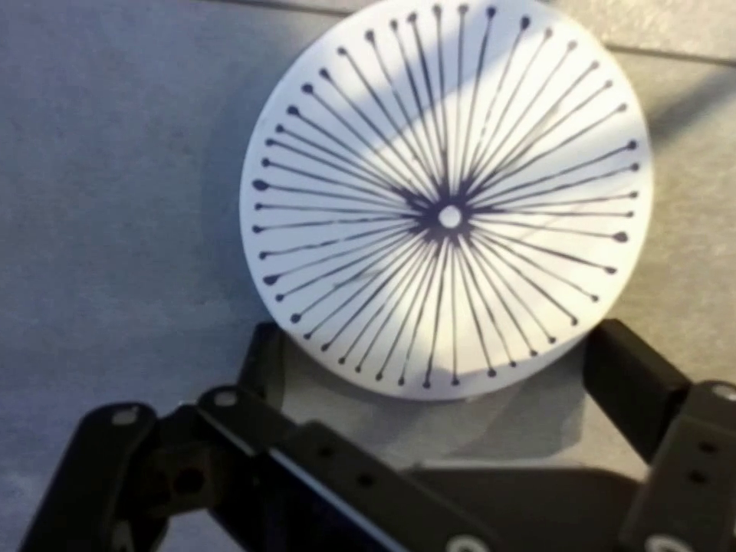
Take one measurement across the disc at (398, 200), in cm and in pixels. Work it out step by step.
True size ≈ 10.1 cm
Opposite edges: (240, 200), (651, 200)
Apparent size = 651 - 240 = 411 px
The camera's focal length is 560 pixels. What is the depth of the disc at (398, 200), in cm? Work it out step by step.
Distance = focal length · true size / apparent size = 560 · 10.1 / 411 = 13.8 cm
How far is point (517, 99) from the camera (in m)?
0.13
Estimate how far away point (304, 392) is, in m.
0.16
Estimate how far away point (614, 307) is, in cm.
15.8
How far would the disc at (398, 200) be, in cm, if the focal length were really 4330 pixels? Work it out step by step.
Distance = focal length · true size / apparent size = 4330 · 10.1 / 411 = 106.4 cm
